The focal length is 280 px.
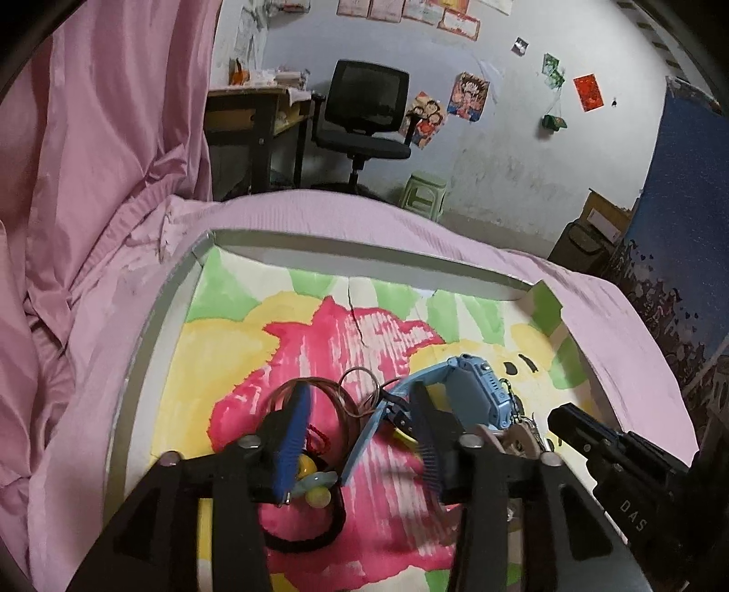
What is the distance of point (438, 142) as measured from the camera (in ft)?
5.436

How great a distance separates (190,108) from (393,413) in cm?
80.8

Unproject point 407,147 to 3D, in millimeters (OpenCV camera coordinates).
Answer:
(256, -915, 1301)

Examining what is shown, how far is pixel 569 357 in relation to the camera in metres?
0.228

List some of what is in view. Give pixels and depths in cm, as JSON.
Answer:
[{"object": "desk", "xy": [246, 118], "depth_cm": 59.7}, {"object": "shallow grey-rimmed box", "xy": [151, 328], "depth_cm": 12.5}, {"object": "light-blue smartwatch", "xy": [474, 383], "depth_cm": 14.7}]

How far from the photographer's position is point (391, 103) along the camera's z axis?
130.3 cm

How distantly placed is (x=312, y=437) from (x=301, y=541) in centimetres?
5.8

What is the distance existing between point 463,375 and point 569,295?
40.2 centimetres

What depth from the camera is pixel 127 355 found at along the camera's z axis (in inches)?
5.57

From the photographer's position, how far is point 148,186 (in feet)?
1.517

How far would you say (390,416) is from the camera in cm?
15.3

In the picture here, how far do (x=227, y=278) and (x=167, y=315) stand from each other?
6.3cm

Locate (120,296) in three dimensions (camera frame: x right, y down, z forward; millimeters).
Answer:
(-377, -33, 321)

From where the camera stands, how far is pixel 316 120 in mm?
1241

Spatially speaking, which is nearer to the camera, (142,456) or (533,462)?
(533,462)

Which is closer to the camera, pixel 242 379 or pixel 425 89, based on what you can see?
pixel 242 379

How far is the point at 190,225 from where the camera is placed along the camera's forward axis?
0.455 meters

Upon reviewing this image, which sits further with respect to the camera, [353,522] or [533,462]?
[353,522]
